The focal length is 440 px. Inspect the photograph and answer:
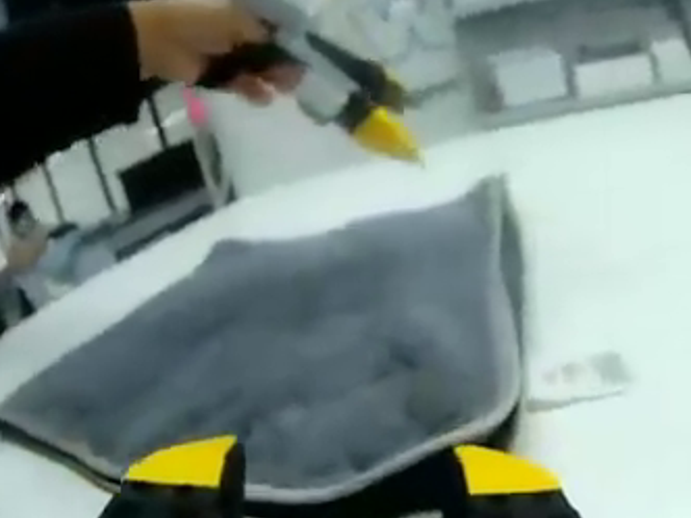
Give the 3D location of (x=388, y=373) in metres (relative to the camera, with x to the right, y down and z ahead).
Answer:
(0.018, 0.047, 0.177)

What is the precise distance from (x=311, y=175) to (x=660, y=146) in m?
2.54

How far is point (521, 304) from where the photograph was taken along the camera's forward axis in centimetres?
20.0

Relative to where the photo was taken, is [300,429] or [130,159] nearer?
[300,429]

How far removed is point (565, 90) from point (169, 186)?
3283 millimetres

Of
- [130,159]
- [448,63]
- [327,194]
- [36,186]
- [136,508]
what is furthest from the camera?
[36,186]

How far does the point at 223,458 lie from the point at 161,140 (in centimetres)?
434.6

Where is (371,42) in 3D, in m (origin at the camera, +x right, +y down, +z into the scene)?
(0.174, -1.374, 2.574)

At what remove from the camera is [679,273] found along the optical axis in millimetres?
186

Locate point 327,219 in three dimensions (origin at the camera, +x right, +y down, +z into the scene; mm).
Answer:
(-23, -53, 594)

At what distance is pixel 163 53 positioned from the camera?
10.74 inches

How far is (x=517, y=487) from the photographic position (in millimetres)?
82

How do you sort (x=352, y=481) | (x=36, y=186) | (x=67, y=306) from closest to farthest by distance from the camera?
(x=352, y=481) < (x=67, y=306) < (x=36, y=186)

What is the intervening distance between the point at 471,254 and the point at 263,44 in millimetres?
197

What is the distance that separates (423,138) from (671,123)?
2.23 m

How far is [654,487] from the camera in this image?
0.09 meters

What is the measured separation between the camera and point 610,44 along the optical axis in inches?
82.94

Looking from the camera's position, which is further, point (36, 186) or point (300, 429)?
point (36, 186)

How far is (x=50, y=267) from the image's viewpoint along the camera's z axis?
2261 mm

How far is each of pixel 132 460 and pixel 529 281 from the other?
231mm

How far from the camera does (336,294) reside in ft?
0.93

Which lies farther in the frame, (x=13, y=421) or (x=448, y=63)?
(x=448, y=63)

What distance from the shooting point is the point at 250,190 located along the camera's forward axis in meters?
3.00
